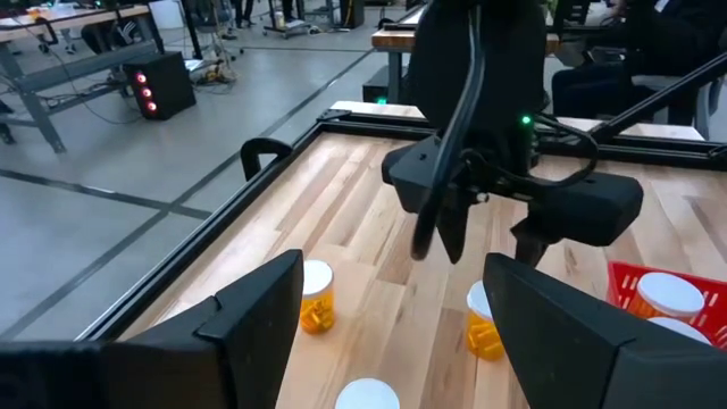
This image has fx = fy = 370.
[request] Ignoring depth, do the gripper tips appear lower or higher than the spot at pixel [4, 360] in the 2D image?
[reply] Higher
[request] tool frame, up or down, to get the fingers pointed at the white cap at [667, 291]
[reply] down
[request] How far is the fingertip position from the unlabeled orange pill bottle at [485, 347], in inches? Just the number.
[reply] 11
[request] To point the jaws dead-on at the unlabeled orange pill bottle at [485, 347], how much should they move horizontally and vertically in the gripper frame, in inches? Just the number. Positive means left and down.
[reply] -4, 7
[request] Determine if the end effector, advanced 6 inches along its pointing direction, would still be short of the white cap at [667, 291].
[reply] Yes
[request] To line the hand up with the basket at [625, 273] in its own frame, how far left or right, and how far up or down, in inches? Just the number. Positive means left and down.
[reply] -10, 5
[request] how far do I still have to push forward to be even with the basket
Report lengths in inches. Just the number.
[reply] 9
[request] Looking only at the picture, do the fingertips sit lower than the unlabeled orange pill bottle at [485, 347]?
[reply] No
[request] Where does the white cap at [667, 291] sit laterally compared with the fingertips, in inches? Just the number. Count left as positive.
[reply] -10
